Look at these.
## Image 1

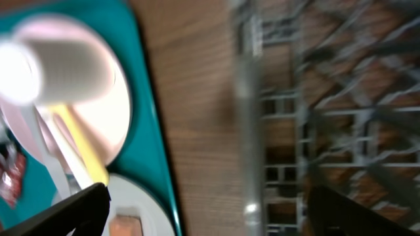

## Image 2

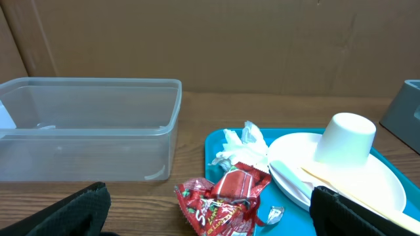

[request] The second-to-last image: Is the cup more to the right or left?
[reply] Left.
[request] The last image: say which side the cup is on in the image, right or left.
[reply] Right.
